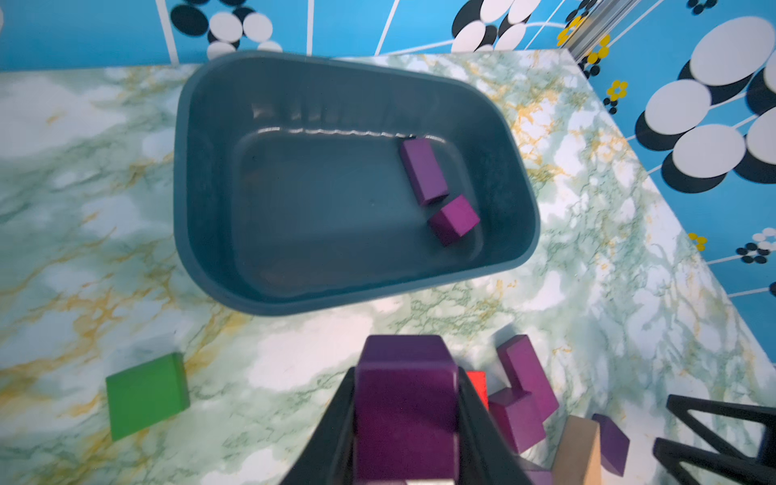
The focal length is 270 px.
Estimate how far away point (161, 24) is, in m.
0.212
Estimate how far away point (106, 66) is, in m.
0.216
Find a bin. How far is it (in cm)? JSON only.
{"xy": [201, 167], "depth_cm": 15.8}
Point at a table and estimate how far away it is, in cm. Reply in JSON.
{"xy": [84, 210], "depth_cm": 17.1}
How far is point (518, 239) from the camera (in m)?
0.229
